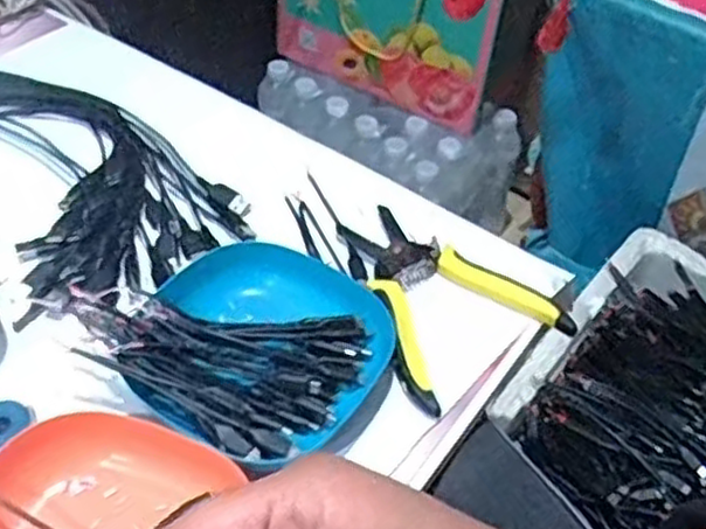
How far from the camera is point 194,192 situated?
0.594 m

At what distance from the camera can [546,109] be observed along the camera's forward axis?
91.9cm

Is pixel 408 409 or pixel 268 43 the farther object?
pixel 268 43

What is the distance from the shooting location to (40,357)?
499 millimetres

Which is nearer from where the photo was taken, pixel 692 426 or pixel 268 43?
pixel 692 426

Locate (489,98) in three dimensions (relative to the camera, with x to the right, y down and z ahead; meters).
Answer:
(0.184, -0.225, 1.120)

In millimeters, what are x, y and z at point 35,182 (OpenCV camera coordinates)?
(-227, -59, 607)

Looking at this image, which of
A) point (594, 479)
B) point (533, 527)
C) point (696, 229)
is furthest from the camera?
point (696, 229)

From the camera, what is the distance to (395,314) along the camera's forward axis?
1.721 feet

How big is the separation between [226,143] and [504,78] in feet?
1.881

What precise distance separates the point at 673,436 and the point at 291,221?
384mm

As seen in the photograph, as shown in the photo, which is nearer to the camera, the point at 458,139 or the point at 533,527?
the point at 533,527

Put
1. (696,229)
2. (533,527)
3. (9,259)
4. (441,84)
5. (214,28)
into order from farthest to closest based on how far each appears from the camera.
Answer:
(214,28) → (441,84) → (696,229) → (9,259) → (533,527)

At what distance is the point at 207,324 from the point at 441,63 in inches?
25.48

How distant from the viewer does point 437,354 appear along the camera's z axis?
0.507 metres

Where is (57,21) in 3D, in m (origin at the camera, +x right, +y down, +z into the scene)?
(-0.258, -0.213, 0.734)

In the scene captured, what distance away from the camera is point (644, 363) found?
77.7 cm

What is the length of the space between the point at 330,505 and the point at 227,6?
1.035 metres

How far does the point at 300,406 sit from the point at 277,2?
0.809 meters

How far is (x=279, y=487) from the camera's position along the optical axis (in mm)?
234

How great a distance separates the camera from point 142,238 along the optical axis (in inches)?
22.19

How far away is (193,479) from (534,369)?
0.428 metres

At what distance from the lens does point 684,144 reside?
84.9 cm
